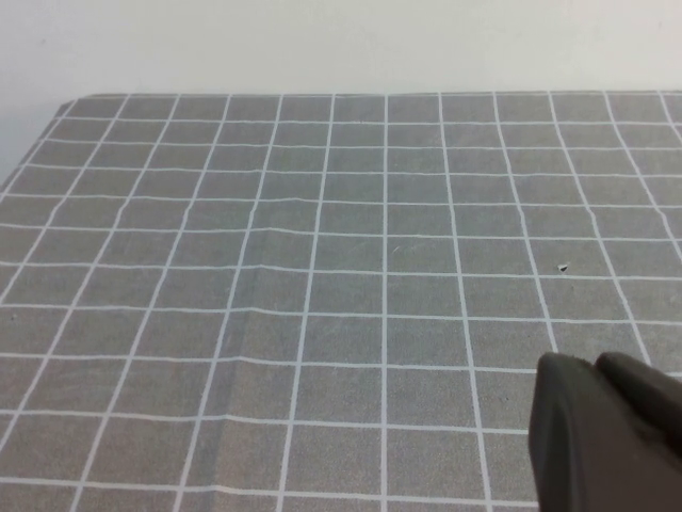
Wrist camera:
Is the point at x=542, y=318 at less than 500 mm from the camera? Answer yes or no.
Yes

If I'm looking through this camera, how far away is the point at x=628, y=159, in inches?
About 21.0 in from the camera.

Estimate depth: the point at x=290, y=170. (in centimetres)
Roughly 52.8 cm.

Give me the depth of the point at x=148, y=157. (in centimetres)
54.8 cm.

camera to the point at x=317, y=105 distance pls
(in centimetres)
Estimated at 60.6 cm.

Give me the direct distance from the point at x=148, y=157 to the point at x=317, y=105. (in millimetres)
Estimated: 162 mm.

